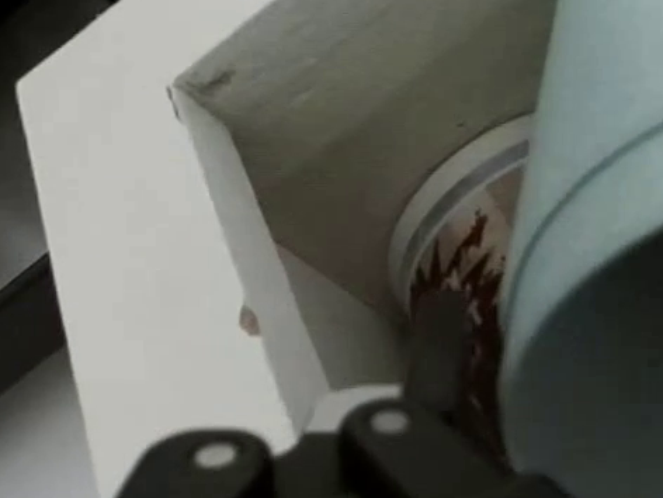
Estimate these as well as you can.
A string stretched from the surface at (73, 470) to the surface at (364, 3) would measure 19.6 inches.
Of the surface at (73, 470) and the surface at (364, 3), the more distant from the viewpoint is the surface at (73, 470).
In camera coordinates, the surface at (219, 491) has a depth of 4.3 inches.
The surface at (219, 491) lies at a distance from the surface at (204, 443) of about 0.3 inches.
The surface at (30, 218) sits 23.6 inches from the camera.
The camera is separated from the surface at (465, 206) by 10.5 inches.
